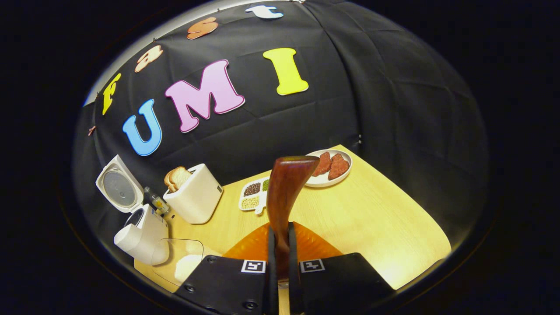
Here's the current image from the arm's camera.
Query: Tell me the distance between the table at [372, 218] and pixel [326, 224]. Reply in plain English.
Result: Close to 10.1 centimeters.
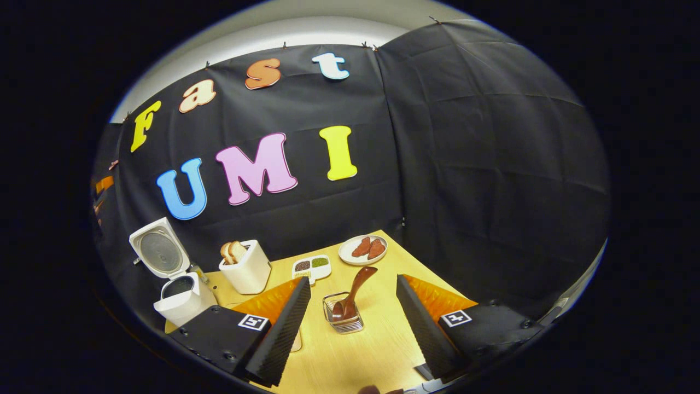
Query: Tell me the distance between the dark wooden spoon at [355, 290] and the white toaster at [246, 268]. Reply in plain English.
Result: Close to 39.8 centimeters.
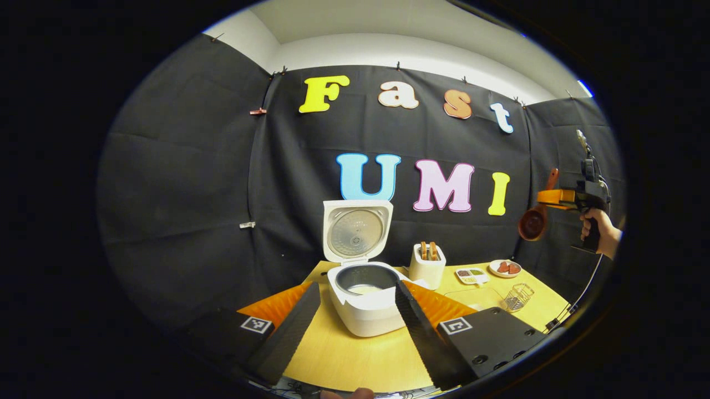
Query: Tell me the distance between the rice cooker at [363, 300] and pixel [318, 120]. Reply in plain English.
Result: Close to 96.5 centimeters.
